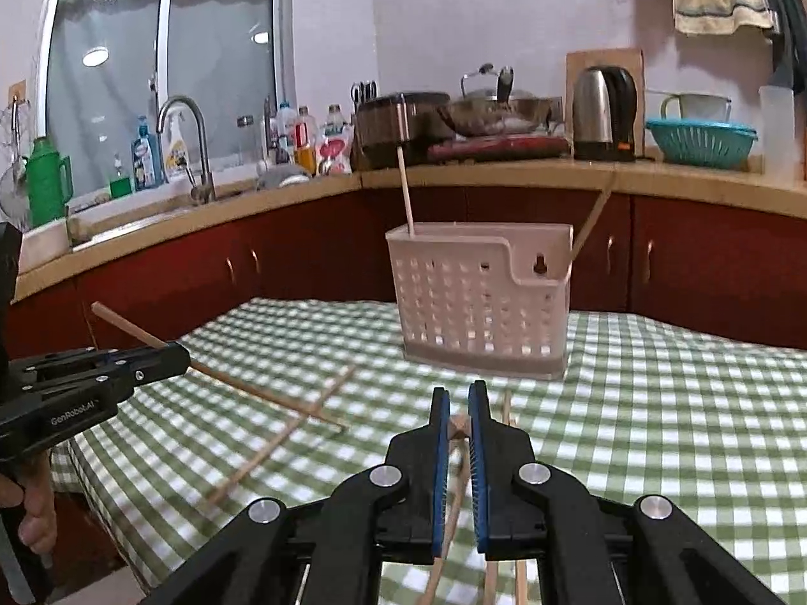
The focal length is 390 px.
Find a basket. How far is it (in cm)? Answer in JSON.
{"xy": [476, 305], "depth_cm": 38.0}
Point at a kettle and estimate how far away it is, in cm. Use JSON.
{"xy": [604, 109], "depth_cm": 74.4}
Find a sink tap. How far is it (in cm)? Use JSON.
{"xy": [203, 193], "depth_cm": 103.9}
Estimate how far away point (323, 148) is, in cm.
123.2
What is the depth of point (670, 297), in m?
0.601
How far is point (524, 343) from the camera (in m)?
0.380
